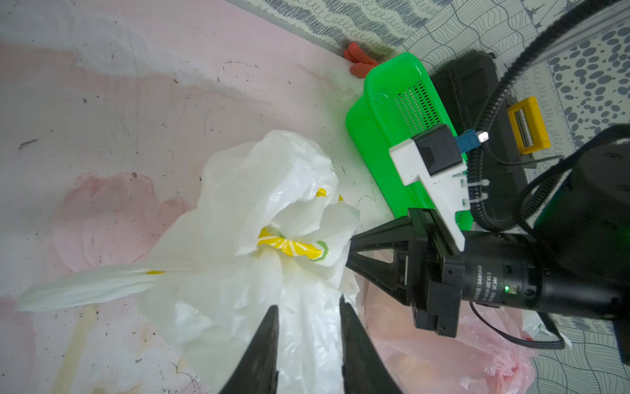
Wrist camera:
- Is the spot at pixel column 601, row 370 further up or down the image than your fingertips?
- The spot at pixel column 601, row 370 is further down in the image.
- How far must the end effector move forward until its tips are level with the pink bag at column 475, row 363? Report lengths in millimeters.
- That'd be 93 millimeters.
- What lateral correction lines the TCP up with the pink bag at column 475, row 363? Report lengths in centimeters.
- Around 20.7 centimeters to the right.
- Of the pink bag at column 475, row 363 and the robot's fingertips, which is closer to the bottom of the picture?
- The pink bag at column 475, row 363 is nearer the bottom of the picture than the robot's fingertips.
